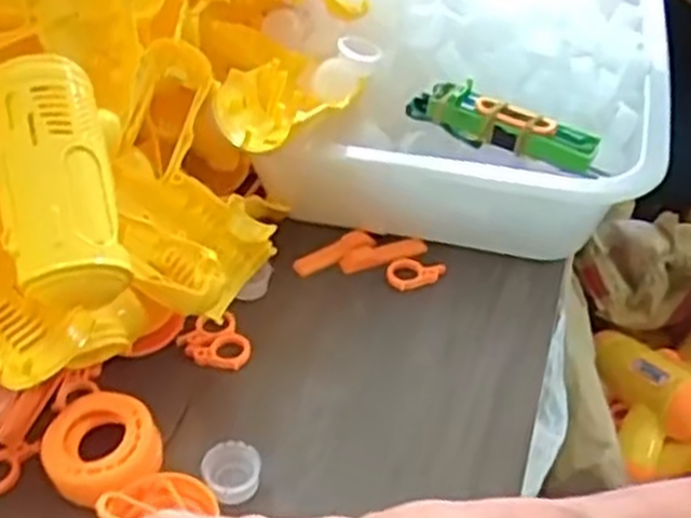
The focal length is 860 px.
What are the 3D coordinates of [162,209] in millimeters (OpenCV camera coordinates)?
(-108, -29, 505)

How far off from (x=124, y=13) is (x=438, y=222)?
23.7cm

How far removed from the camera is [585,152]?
1.779 feet

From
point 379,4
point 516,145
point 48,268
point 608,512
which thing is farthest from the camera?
point 379,4

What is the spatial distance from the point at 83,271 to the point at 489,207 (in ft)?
0.820

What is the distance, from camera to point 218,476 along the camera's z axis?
1.483 feet

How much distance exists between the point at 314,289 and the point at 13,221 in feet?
0.708

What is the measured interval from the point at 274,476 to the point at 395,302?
0.152 metres

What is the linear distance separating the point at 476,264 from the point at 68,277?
28.5 centimetres

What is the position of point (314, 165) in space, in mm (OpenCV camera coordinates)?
(-20, -61, 562)

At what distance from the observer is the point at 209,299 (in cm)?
47.3

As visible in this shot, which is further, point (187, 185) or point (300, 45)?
point (300, 45)

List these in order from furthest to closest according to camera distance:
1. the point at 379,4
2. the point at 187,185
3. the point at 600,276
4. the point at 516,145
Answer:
the point at 600,276
the point at 379,4
the point at 516,145
the point at 187,185

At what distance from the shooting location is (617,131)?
1.910 feet

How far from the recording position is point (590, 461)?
65.9cm

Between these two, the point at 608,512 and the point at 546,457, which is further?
the point at 546,457

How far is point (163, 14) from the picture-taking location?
0.545 m

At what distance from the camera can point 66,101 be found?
1.435 ft

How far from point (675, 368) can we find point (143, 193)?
19.86 inches

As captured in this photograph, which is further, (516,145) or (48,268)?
(516,145)

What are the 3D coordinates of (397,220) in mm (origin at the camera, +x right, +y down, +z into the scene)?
(35, -26, 584)

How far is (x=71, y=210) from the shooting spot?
0.412 m

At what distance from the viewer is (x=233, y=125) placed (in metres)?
0.527
